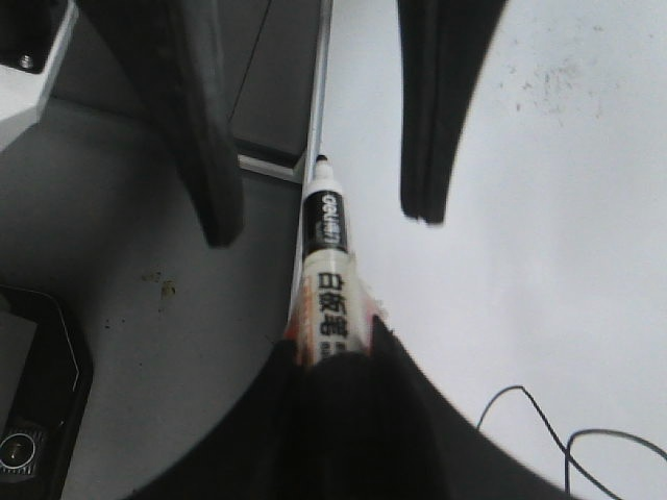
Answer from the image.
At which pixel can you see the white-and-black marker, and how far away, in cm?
(x=325, y=282), 13.3 cm
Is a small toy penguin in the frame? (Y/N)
N.
